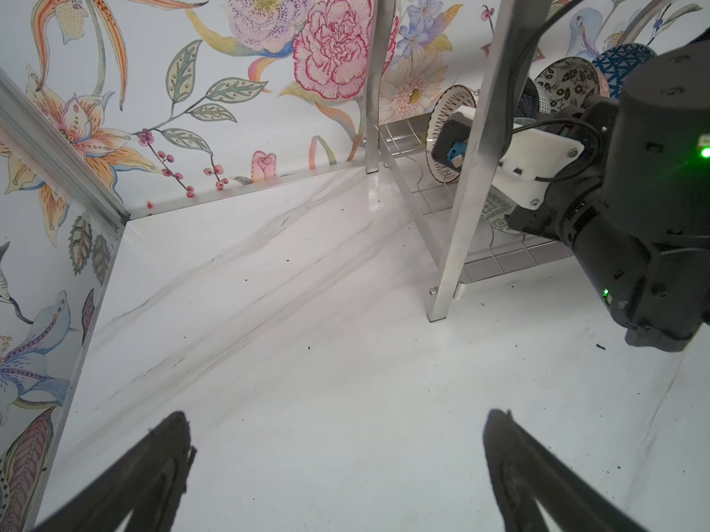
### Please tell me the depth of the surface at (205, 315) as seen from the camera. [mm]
378 mm

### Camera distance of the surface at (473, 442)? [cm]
28.9 cm

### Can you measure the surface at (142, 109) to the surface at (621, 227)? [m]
0.550 m

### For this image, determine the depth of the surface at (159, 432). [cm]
8.0 cm

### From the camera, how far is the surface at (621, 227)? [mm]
156 mm

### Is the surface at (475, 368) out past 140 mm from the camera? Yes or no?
yes

